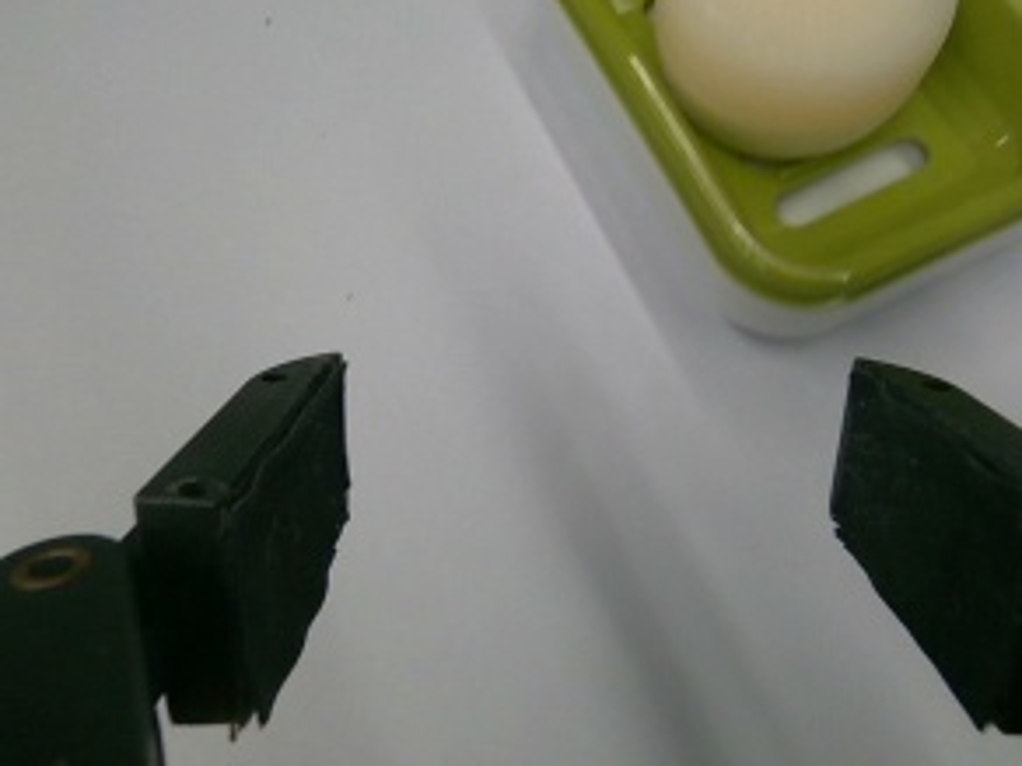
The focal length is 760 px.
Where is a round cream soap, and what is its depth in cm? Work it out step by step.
Position in the image: (803, 12)
Endpoints: (656, 41), (943, 41)
Size in the image = 943 − 656 = 287 px
Actual size ≈ 6.2 cm
Distance from the camera = focal length × actual size / size in the image = 760 × 6.2 / 287 = 16.4 cm
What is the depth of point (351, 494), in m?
0.185
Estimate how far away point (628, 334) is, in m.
0.190
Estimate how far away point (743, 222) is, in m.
0.159
